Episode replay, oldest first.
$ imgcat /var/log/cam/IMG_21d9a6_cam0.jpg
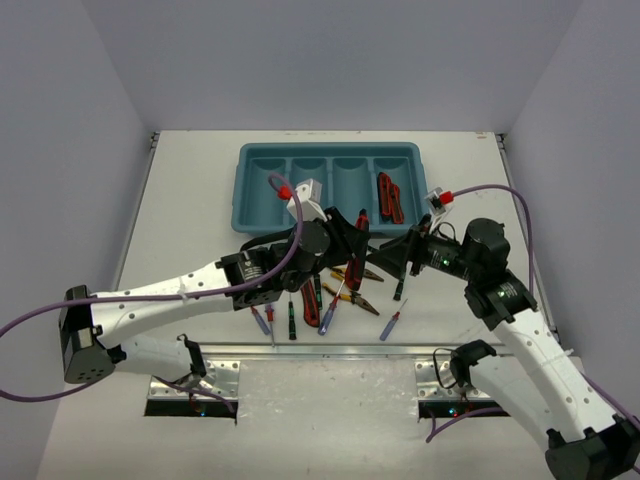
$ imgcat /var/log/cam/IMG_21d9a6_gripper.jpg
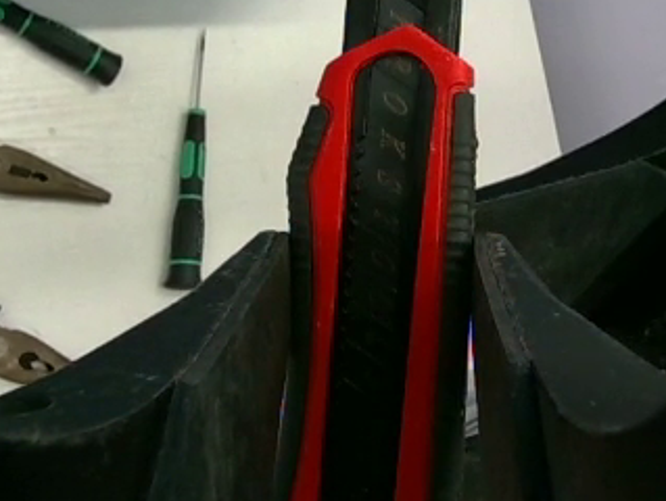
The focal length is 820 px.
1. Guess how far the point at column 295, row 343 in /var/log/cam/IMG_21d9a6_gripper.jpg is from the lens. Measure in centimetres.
about 13.5 centimeters
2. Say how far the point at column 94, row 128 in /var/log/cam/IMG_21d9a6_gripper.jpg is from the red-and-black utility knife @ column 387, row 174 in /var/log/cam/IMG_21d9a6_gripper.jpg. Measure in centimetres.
about 31.5 centimeters
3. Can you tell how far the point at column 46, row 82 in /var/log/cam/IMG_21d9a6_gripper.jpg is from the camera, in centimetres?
about 40.4 centimeters
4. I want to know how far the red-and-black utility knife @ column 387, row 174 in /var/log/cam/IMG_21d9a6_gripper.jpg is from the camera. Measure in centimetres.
about 13.5 centimeters
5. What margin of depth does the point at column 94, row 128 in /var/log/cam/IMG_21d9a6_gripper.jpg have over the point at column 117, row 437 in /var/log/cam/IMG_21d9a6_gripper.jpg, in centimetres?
about 35.5 centimeters
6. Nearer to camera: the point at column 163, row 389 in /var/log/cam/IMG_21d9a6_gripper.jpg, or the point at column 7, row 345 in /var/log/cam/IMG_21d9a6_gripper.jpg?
the point at column 163, row 389 in /var/log/cam/IMG_21d9a6_gripper.jpg
